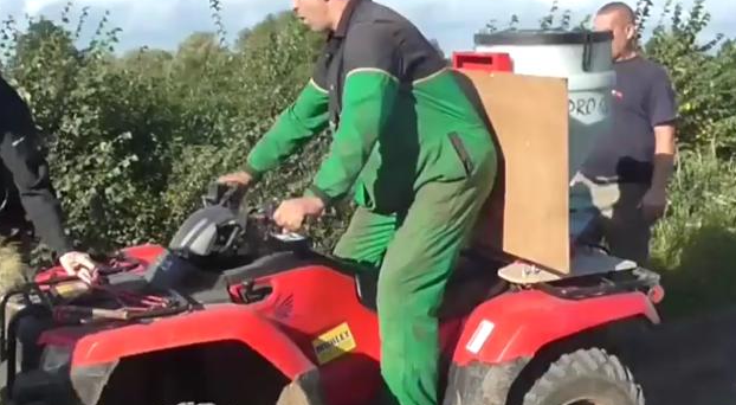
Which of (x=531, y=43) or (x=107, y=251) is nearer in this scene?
(x=531, y=43)

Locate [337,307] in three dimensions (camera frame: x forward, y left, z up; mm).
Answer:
(4739, 111, -386)

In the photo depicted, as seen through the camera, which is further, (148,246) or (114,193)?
(114,193)

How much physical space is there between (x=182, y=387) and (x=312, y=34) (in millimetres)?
4263

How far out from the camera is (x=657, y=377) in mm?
6945

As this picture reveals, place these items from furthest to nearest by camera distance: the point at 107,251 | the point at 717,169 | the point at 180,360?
the point at 717,169 → the point at 107,251 → the point at 180,360

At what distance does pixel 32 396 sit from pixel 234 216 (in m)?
0.97

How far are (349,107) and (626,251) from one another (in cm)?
295

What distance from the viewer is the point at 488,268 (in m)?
5.24

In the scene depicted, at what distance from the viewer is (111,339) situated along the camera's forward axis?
4144mm

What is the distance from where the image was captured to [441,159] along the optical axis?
15.7 feet

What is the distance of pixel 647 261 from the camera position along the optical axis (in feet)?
25.3

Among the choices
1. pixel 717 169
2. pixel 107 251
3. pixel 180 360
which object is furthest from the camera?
pixel 717 169

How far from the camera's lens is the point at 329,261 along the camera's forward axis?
4827 mm

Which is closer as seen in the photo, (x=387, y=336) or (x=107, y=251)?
(x=387, y=336)

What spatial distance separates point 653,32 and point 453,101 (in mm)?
6321

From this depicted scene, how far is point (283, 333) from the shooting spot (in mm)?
4452

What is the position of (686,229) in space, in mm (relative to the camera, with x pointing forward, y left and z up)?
(9480, -2328, -195)

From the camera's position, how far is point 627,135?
6.89 meters

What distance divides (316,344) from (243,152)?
9.41 feet

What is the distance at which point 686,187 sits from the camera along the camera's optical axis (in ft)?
33.5

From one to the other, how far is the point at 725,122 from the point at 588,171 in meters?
4.18

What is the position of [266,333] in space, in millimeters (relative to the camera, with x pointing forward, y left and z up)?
(4318, 340, -439)
